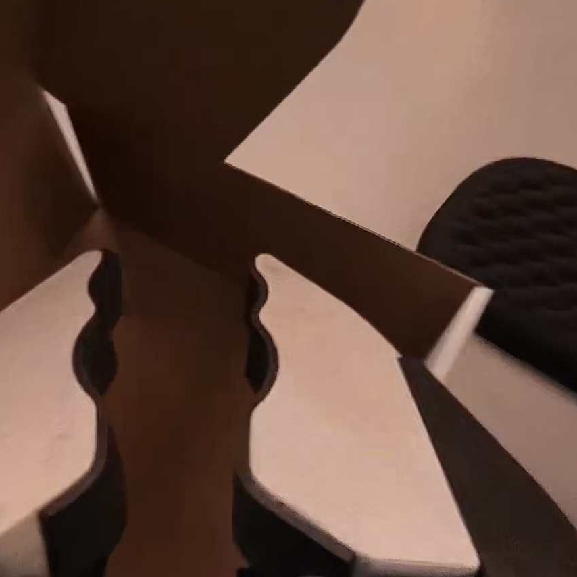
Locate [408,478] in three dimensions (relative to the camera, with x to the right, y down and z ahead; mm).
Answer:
(15, 25, 77)

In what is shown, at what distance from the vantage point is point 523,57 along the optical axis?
1.473 ft

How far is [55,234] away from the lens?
312mm

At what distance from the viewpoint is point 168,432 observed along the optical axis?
288mm

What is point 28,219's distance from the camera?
0.278 meters

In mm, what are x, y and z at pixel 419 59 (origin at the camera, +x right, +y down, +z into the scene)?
(92, -174, 447)

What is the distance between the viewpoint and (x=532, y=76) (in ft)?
1.441

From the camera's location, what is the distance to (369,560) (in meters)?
0.065

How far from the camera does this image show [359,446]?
80mm

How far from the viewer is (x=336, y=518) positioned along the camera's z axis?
0.070 m

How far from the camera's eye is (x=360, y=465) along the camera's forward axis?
0.254 ft
